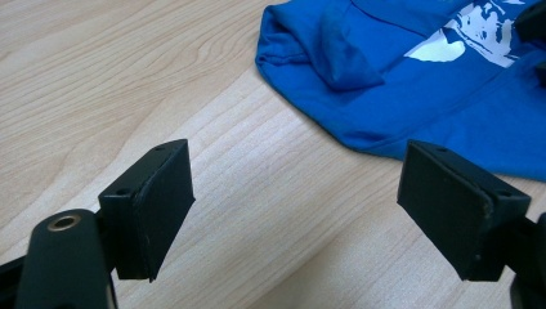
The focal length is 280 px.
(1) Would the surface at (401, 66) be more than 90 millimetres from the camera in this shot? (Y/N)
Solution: Y
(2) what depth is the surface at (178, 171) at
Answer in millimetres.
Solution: 91
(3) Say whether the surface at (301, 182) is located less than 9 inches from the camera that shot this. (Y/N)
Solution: Y
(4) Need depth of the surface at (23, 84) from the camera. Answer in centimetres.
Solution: 17
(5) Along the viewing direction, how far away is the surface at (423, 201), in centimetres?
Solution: 9
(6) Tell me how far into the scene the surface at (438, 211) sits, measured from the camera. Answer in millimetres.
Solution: 81
